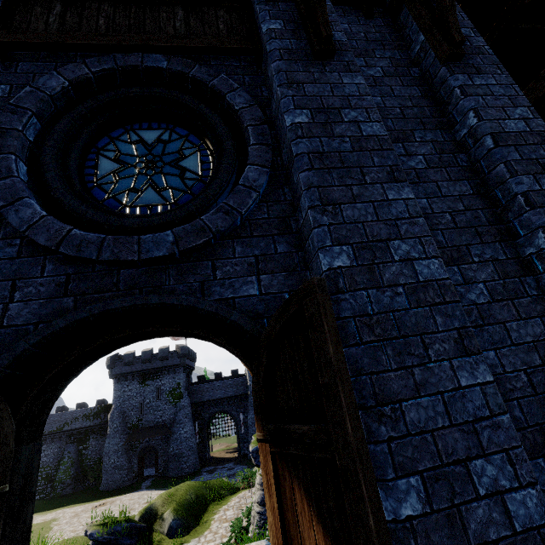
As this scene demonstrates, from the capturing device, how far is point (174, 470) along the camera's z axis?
36.7 metres

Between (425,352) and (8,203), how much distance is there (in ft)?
11.1

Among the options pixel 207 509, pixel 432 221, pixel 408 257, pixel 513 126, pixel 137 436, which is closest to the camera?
pixel 408 257

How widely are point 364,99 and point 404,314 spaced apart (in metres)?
2.25

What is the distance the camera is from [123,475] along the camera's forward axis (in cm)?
3584

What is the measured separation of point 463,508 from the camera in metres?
1.52

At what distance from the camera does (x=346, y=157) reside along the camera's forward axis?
2.45m

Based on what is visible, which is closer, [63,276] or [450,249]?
[63,276]

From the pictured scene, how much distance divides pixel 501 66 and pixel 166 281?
15.1 feet

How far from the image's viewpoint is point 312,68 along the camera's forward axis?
2896 millimetres

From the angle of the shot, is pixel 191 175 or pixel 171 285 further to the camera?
pixel 191 175

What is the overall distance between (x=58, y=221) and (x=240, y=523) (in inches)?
573

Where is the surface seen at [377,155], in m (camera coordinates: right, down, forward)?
(0.97, -1.08, 2.51)

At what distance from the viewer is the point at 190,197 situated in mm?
2824

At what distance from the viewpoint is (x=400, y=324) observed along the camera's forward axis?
190 cm

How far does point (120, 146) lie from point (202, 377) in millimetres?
51099

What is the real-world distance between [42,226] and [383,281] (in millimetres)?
2691

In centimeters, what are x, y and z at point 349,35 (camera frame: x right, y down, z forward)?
(106, -326, 374)

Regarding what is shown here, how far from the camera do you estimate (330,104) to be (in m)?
2.71

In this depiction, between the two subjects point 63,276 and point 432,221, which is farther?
point 432,221

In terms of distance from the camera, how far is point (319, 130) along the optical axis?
8.36 ft

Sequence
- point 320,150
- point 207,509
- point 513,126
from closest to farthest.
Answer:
point 320,150 < point 513,126 < point 207,509

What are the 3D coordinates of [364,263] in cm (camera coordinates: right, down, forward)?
(69, -7, 205)
